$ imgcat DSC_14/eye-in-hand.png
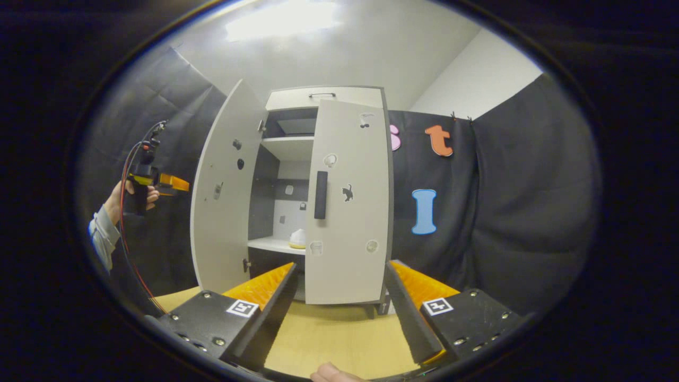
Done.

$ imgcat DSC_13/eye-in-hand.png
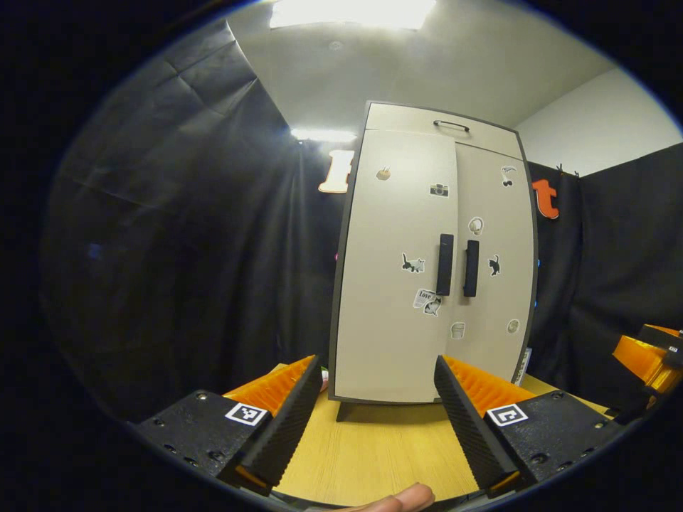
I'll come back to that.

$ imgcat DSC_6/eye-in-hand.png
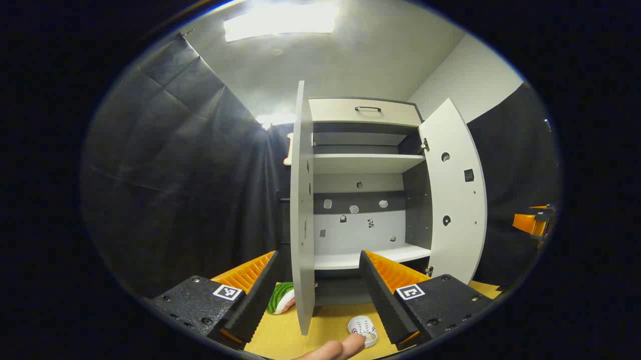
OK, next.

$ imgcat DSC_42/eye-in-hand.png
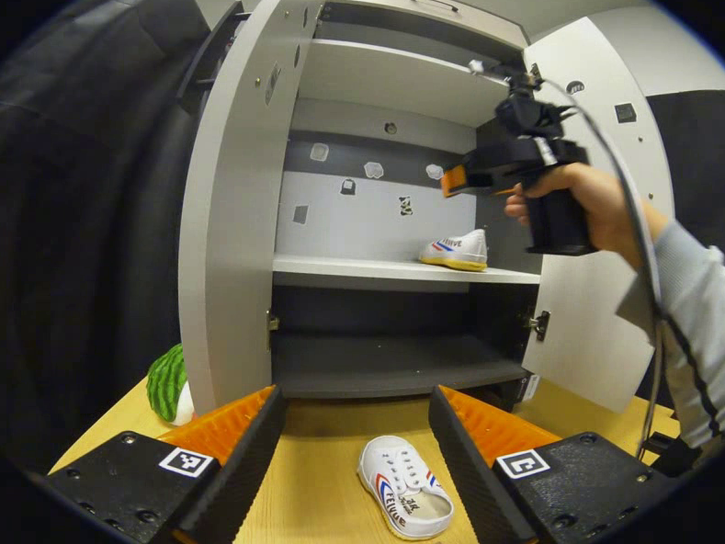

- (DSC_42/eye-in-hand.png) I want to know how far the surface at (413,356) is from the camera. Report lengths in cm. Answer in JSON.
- {"value_cm": 57.5}
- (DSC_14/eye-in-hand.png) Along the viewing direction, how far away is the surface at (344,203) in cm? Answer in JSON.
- {"value_cm": 52.3}
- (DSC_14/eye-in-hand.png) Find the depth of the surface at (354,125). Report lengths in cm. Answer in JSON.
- {"value_cm": 56.5}
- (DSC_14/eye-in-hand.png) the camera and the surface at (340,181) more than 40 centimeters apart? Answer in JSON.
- {"value": true}
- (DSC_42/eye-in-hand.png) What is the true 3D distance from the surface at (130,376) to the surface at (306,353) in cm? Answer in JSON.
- {"value_cm": 63.7}
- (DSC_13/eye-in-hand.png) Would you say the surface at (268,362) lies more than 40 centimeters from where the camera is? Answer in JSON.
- {"value": true}
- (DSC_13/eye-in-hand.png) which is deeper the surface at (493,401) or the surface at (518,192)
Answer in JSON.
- {"value": "surface at (518,192)"}
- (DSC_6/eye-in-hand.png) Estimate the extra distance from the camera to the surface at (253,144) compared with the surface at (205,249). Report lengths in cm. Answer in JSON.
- {"value_cm": 49.6}
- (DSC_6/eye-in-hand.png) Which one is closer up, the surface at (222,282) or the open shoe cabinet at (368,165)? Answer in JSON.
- {"value": "surface at (222,282)"}
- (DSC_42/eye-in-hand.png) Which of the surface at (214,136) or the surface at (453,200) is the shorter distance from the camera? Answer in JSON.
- {"value": "surface at (214,136)"}
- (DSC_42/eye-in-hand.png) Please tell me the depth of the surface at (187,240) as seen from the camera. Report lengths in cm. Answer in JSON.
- {"value_cm": 12.8}
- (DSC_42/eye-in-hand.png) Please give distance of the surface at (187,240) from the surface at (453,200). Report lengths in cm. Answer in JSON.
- {"value_cm": 69.0}
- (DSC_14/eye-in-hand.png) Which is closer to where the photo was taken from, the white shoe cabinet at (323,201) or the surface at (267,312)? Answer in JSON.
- {"value": "surface at (267,312)"}
